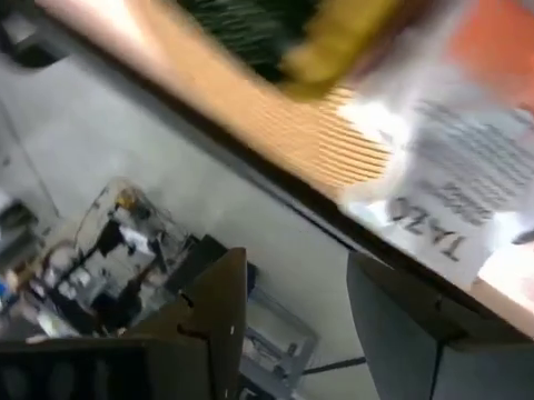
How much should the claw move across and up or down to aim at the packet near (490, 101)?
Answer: Right 6.0 cm, up 4.7 cm
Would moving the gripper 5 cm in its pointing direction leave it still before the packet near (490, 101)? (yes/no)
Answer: No
